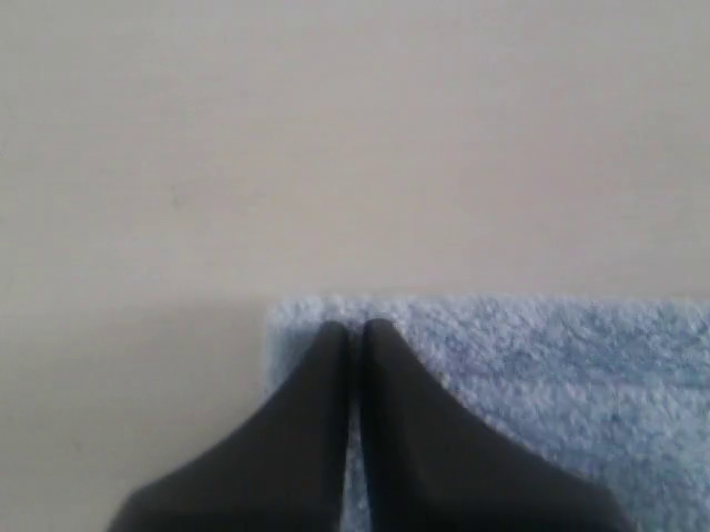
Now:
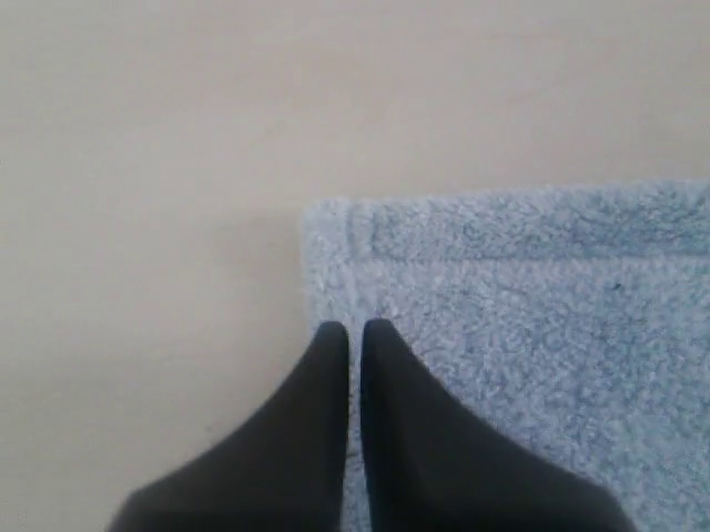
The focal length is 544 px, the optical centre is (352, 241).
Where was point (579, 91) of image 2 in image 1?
out of view
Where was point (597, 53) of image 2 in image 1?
out of view
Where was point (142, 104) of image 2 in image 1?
out of view
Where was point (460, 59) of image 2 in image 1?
out of view
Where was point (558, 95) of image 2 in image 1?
out of view
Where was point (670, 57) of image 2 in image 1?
out of view
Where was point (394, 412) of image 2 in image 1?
on the gripper
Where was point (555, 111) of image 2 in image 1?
out of view
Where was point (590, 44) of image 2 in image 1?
out of view
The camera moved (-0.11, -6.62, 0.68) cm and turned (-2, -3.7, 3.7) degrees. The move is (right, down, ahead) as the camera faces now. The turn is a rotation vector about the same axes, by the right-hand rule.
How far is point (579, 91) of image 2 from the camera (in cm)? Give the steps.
Match in image 1: out of view, so can't triangulate
Depth by eye ≈ 15.3 cm
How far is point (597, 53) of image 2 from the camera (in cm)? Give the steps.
Match in image 1: out of view, so can't triangulate
Depth by eye ≈ 15.4 cm
